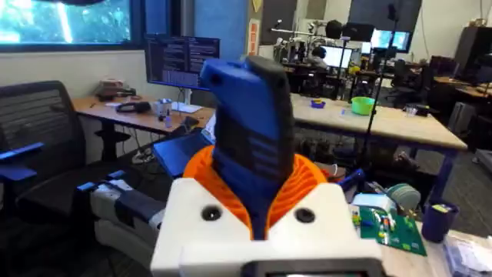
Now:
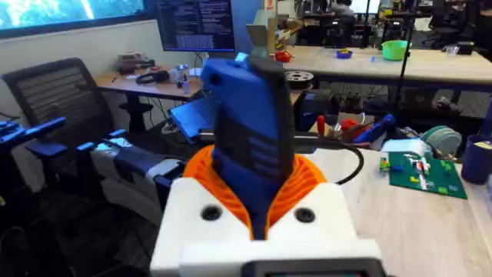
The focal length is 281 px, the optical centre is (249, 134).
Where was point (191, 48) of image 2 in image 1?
[176, 83]
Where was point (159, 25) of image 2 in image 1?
[146, 57]
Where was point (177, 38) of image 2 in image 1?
[163, 72]
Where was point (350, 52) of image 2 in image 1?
[323, 103]
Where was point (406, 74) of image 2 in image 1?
[372, 129]
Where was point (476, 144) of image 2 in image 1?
[433, 206]
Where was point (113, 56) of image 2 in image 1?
[93, 82]
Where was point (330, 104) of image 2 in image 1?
[301, 148]
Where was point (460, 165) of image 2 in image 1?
[421, 224]
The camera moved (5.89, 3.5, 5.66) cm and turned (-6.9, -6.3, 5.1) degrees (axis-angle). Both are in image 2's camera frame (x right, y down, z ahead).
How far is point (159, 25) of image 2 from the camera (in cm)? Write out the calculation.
In image 1: (146, 57)
Lens distortion: small
Without the rotation = (146, 57) rotated by (6.9, 6.3, -5.1) degrees = (169, 31)
Disparity in x = 169 − 159 = 10 px
Pixels from centre = 169 − 249 = -80 px
Depth = (focal length × move right − pixels from centre × move ahead) / disparity = (281 × 5.89 − (-80) × 5.66) / 10 = (1655.09 − (-452.8)) / 10 = 2107.89 / 10 = 210.8 cm
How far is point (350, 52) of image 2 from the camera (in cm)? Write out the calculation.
In image 1: (323, 103)
Lens distortion: small
Without the rotation = (323, 103) rotated by (6.9, 6.3, -5.1) degrees = (354, 58)
Disparity in y = 58 − 52 = 6 px, too small to triangulate
Estimated depth ≈ 240.9 cm
